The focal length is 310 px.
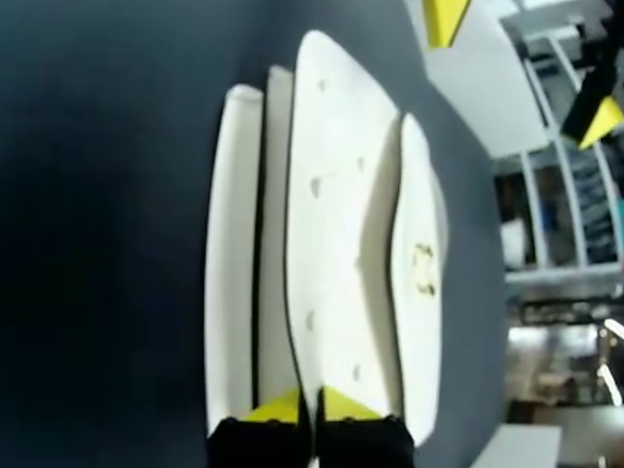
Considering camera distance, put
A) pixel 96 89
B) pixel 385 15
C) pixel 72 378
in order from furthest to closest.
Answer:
pixel 385 15 → pixel 96 89 → pixel 72 378

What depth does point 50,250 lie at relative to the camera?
87 millimetres

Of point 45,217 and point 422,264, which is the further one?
point 422,264

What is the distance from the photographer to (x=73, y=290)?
9.2cm

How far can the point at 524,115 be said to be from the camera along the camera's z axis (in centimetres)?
43.6

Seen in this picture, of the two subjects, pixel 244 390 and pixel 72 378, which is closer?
pixel 72 378

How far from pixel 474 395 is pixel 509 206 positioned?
275.6 centimetres

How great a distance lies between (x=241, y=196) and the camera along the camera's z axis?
0.483 ft

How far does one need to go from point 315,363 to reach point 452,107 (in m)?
0.509

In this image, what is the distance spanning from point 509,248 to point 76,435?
103.07 inches

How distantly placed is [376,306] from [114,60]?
175mm

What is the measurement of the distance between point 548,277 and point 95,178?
2480 mm

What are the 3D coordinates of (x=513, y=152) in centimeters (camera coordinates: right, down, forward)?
(43.2, -19.0, 55.2)

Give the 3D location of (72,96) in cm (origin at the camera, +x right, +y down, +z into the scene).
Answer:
(-10.6, -6.6, 9.8)

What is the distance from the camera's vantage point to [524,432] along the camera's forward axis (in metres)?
0.417

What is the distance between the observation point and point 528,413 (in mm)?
2906

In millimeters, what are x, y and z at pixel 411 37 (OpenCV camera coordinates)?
(158, -323, 410)

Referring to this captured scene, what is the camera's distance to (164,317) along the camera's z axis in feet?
0.380

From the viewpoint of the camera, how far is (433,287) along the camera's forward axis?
0.168 meters

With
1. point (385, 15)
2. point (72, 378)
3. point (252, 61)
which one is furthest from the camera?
point (385, 15)

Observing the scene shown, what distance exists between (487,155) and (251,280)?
639 millimetres

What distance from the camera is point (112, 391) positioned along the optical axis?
93mm

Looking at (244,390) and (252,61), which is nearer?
(244,390)
